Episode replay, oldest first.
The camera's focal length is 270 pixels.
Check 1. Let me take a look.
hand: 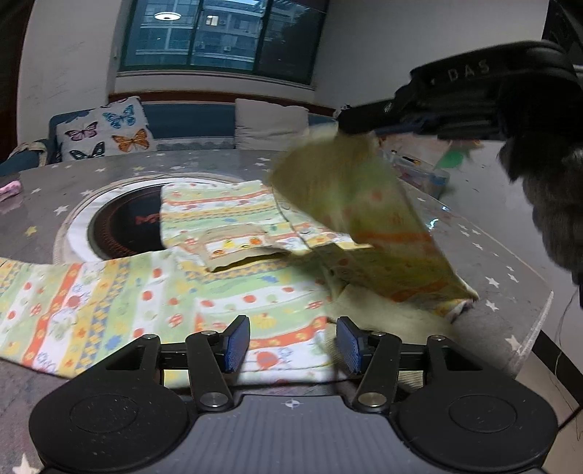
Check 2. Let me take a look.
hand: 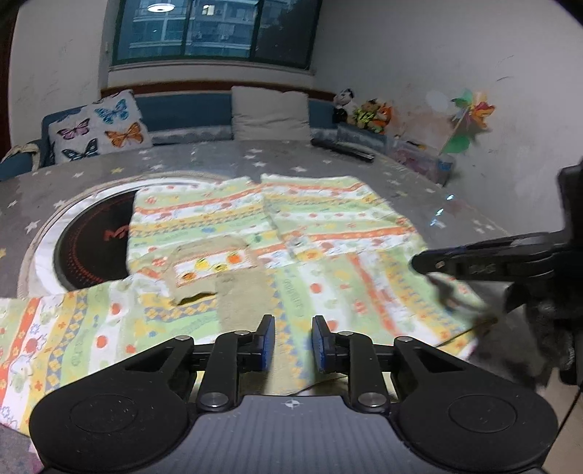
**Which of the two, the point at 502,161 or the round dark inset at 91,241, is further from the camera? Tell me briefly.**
That's the point at 502,161.

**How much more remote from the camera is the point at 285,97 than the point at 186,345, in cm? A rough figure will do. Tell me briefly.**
Roughly 164 cm.

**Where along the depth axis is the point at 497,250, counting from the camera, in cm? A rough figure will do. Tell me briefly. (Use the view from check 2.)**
16 cm from the camera.

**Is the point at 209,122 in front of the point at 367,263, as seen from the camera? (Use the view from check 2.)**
No

